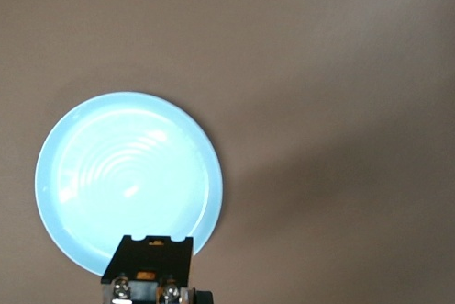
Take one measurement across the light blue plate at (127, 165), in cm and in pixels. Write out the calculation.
Real size ≈ 18.3 cm
Edge pixels: (37, 200), (216, 157)
Size in the image = √((216 − 37)² + (200 − 157)²) = 184 px
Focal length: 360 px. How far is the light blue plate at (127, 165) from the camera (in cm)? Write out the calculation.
Distance from the camera = focal length × real size ÷ size in the image = 360 × 18.3 ÷ 184 = 35.8 cm
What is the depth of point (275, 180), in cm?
35.0
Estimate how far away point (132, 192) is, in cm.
35.8
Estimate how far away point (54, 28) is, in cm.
34.6
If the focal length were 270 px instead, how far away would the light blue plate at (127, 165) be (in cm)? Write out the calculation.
Distance from the camera = focal length × real size ÷ size in the image = 270 × 18.3 ÷ 184 = 26.9 cm
